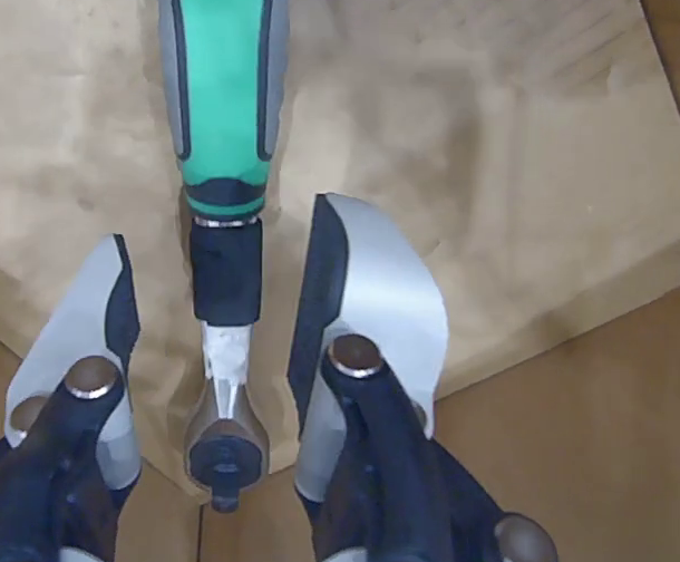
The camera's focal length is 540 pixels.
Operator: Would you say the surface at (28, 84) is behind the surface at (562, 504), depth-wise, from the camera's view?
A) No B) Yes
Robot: A)
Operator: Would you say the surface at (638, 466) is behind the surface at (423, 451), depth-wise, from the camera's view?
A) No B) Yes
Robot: B)
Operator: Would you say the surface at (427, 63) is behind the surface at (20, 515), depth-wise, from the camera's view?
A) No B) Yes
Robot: B)
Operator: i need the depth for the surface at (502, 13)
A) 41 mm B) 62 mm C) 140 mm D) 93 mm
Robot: C)
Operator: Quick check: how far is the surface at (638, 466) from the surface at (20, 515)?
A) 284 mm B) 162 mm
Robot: B)
